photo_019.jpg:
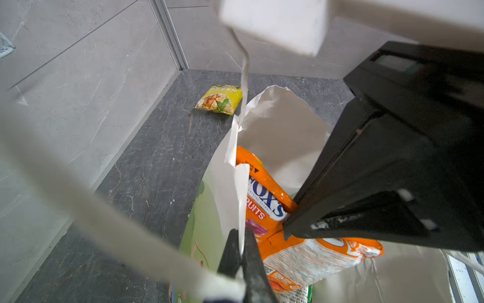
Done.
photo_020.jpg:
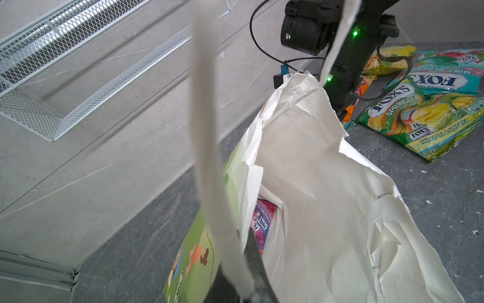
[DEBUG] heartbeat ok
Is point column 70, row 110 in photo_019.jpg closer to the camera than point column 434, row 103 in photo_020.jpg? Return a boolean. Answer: false
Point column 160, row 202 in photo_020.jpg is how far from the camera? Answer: 516 mm
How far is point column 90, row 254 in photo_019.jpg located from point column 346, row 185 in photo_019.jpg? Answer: 483 mm
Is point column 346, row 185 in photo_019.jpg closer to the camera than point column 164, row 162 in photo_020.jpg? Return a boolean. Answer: true
